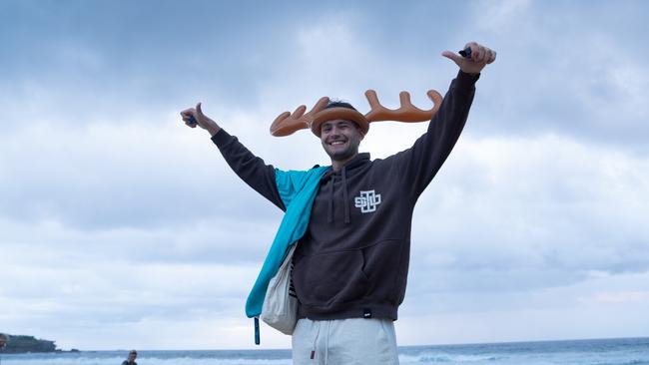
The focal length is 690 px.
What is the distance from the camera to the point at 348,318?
7.91ft

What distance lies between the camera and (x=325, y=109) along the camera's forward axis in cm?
273

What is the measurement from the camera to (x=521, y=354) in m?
32.5

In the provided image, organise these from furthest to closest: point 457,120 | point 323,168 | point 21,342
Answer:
point 21,342, point 323,168, point 457,120

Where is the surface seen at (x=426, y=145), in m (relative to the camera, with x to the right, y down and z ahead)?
(0.37, -0.14, 2.48)

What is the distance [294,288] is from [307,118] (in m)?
0.82

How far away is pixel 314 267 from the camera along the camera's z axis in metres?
2.52

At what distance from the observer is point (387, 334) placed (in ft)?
7.88

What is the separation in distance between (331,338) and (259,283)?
0.37 meters

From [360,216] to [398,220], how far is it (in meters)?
0.16

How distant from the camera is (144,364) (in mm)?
34656

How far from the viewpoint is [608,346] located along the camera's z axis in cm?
3778

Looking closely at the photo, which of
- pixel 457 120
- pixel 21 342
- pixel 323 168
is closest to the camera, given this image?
pixel 457 120

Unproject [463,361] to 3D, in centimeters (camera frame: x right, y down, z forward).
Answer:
(593, 762, 2923)

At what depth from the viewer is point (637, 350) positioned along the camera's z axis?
32.1 m

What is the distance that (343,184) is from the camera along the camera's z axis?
8.58ft

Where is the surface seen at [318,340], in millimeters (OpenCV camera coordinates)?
(-23, 562, 2441)

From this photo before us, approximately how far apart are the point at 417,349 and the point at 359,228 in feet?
133

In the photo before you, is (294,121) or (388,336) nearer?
(388,336)

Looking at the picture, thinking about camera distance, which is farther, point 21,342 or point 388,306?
point 21,342

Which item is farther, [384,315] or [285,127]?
[285,127]

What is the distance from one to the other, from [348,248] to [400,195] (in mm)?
268

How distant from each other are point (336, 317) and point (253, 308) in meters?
0.35
